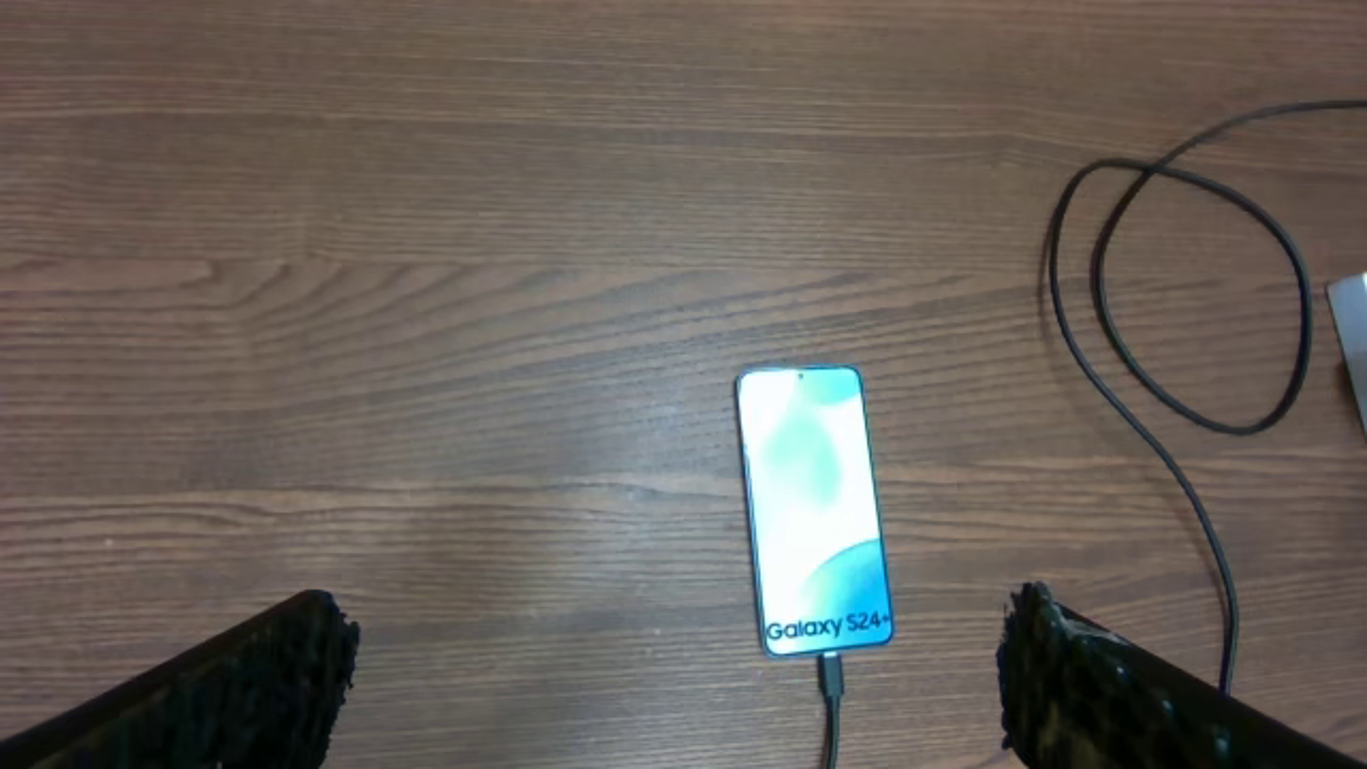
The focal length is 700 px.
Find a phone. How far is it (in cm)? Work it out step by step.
Location: (823, 594)
Opposite edges: (798, 367), (829, 649)
Apparent span = sqrt((829 - 798)**2 + (649 - 367)**2) = 284 px
Physical span ~ 15.7 cm
Depth = focal length * physical span / apparent span = 700 * 15.7 / 284 = 38.7 cm
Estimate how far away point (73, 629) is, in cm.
32.5
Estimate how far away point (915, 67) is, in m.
0.47
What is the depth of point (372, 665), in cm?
34.4
